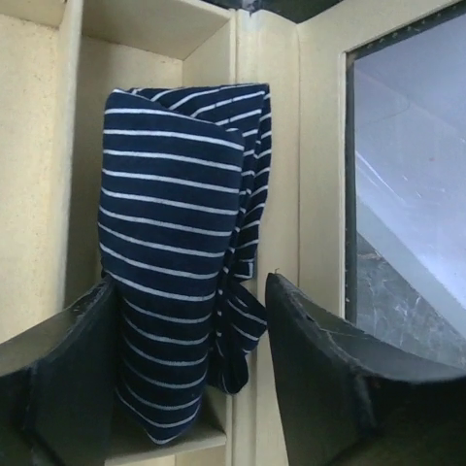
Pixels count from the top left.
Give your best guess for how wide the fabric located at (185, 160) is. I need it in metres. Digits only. 0.052
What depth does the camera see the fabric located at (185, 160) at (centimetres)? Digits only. 11.9
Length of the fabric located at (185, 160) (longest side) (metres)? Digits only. 0.113
